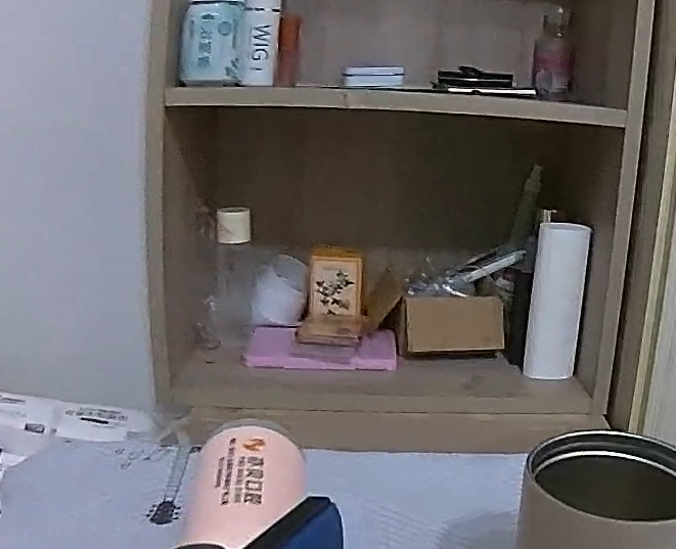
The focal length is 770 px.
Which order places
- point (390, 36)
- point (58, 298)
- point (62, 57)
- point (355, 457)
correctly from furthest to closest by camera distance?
point (58, 298) > point (62, 57) > point (390, 36) > point (355, 457)

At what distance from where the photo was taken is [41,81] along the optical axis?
3.511 feet

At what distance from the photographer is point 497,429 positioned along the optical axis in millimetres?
770

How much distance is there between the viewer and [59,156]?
109.7cm

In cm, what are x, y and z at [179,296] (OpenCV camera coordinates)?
(-17.7, 2.3, 83.6)

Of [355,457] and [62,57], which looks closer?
[355,457]

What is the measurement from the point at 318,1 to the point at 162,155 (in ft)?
1.152

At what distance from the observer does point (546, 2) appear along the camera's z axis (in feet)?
3.085

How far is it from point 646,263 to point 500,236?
0.326m

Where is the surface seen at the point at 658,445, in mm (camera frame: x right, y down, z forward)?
(132, 71, 293)

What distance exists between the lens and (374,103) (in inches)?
28.43

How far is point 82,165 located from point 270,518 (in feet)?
2.931

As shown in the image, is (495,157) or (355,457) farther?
(495,157)

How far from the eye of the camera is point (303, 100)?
28.59 inches

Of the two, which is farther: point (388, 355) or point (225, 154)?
point (225, 154)

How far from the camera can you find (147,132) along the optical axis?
73.8 centimetres

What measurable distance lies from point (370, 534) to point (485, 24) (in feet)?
2.438

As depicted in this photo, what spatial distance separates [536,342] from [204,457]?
1.780ft

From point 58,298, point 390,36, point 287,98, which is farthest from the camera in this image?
point 58,298

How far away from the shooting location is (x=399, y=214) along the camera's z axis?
1.019 metres

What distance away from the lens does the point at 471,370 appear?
866 mm

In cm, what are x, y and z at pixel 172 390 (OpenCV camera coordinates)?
(-18.3, 12.1, 81.4)

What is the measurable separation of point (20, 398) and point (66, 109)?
16.32 inches
